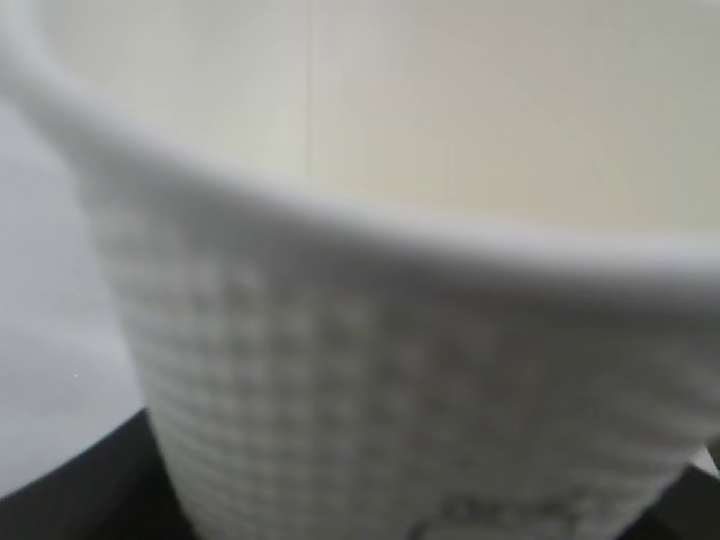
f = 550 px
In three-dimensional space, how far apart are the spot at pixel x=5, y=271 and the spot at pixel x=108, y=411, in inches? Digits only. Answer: 3.9
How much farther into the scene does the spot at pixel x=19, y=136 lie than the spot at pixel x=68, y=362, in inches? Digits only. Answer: 5.5
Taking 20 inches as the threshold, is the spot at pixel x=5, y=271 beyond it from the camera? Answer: no
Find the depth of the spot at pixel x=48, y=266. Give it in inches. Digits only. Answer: 10.6
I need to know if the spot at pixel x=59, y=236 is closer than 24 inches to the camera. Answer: yes
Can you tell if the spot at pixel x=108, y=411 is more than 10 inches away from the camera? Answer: no
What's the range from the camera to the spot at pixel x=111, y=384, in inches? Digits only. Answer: 8.7
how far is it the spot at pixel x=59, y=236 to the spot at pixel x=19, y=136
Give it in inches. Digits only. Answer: 4.7
